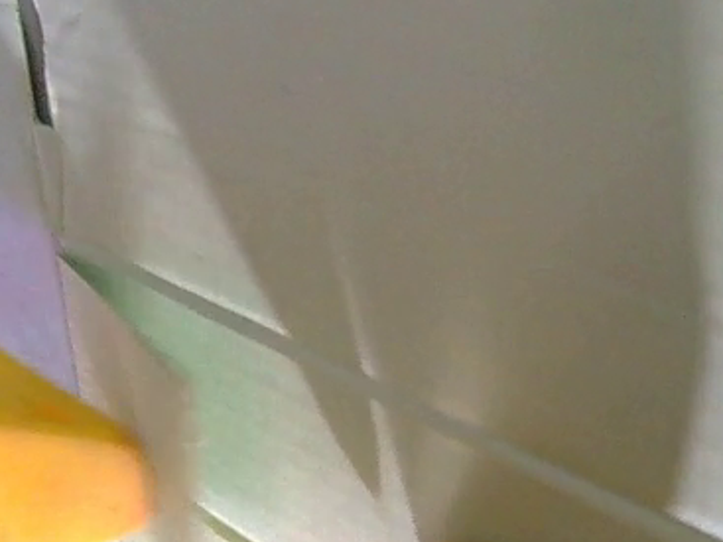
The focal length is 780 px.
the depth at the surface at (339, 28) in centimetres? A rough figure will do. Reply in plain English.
In camera coordinates, the surface at (339, 28) has a depth of 8 centimetres.

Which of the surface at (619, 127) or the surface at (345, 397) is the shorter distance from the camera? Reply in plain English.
Comparing the surface at (619, 127) and the surface at (345, 397), the smaller distance from the camera belongs to the surface at (619, 127).

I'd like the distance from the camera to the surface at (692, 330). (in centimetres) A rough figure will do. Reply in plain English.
The estimated depth of the surface at (692, 330) from the camera is 6 centimetres.

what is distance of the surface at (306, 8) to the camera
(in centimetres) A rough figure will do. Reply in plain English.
The z-distance from the camera to the surface at (306, 8) is 8 centimetres.

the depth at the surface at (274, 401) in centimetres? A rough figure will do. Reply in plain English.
In this image, the depth of the surface at (274, 401) is roughly 10 centimetres.

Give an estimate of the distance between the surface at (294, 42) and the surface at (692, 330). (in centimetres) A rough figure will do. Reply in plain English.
As the crow flies, the surface at (294, 42) to the surface at (692, 330) is 5 centimetres.

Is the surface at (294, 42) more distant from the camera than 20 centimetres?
No.

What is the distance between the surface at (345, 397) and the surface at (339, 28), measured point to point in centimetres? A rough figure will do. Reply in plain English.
The distance separating the surface at (345, 397) and the surface at (339, 28) is roughly 4 centimetres.

